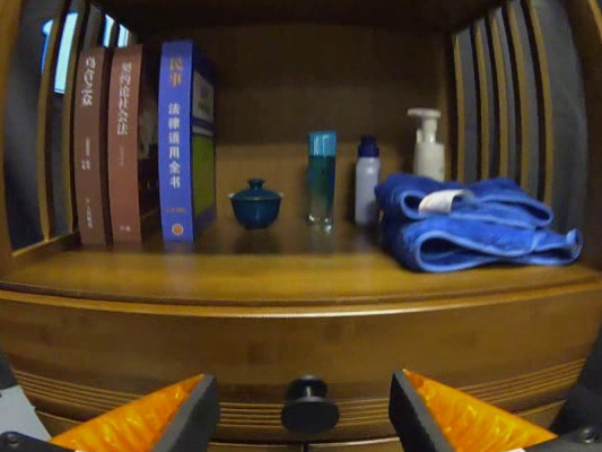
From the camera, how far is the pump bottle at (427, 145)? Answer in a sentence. It's about 48.6 centimetres away.
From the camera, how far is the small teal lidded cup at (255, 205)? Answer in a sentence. It's about 46.5 centimetres away.
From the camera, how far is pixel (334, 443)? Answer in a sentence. It's about 25.9 centimetres away.
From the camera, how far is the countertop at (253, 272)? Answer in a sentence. It's about 30.3 centimetres away.
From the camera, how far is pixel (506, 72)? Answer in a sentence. It's about 39.5 centimetres away.
